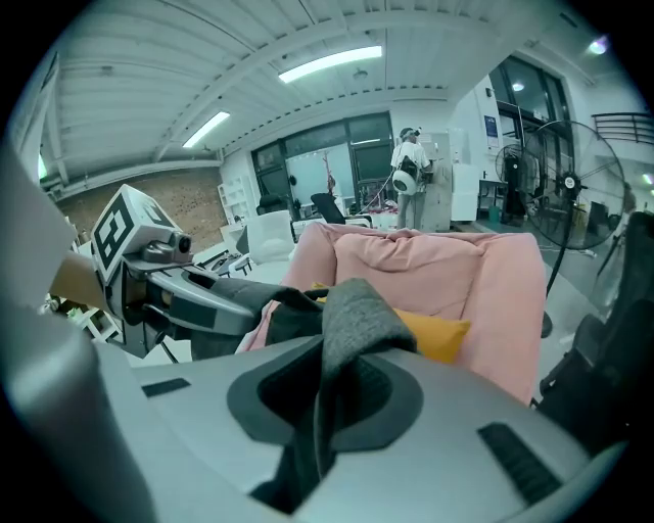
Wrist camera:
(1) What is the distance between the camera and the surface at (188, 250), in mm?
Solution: ~153 mm
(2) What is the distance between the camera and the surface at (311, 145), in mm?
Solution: ~3216 mm
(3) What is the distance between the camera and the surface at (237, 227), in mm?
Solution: ~3627 mm
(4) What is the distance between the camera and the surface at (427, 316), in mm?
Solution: ~280 mm
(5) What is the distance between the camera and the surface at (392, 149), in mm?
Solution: ~2809 mm
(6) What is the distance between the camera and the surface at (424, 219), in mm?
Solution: ~2619 mm
